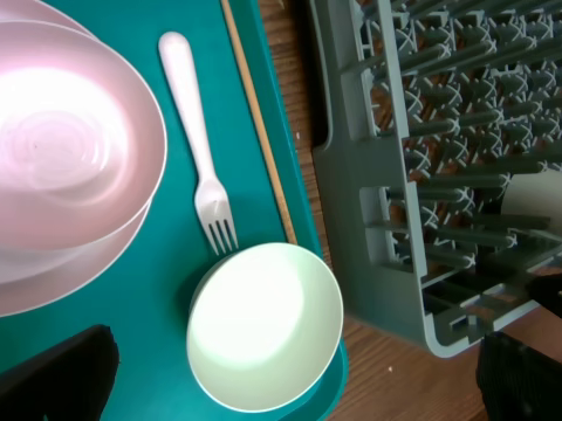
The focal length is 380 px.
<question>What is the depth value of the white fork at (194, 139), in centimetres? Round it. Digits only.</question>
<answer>27</answer>
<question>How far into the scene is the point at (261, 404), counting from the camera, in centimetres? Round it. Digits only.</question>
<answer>27</answer>
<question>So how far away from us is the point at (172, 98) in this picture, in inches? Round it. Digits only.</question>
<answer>11</answer>
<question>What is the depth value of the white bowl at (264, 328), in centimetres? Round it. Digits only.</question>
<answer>31</answer>
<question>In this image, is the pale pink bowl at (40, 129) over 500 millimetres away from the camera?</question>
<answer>no</answer>
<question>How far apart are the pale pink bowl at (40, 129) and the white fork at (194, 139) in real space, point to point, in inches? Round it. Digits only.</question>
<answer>4</answer>
